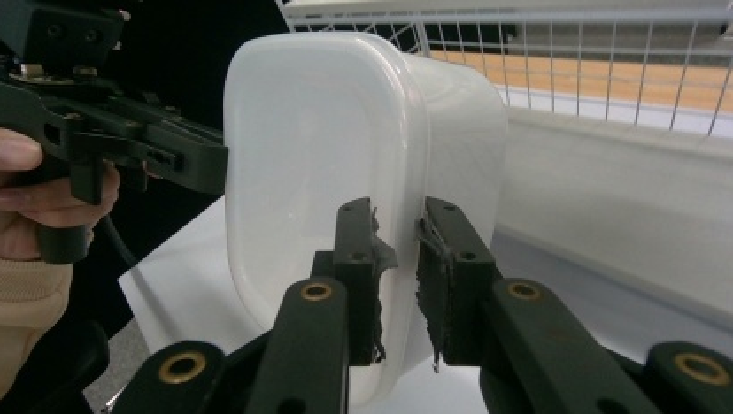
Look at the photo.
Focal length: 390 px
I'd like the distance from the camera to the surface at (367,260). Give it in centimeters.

It's roughly 7.6cm from the lens.

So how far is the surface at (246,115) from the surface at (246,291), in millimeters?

roughly 84mm

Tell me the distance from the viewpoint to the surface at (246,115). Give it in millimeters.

I'd say 175mm.

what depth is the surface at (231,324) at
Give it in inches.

Somewhere near 14.7in.

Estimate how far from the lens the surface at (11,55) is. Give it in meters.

It's about 0.190m away.

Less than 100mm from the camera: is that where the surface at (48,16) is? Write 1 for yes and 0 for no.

0

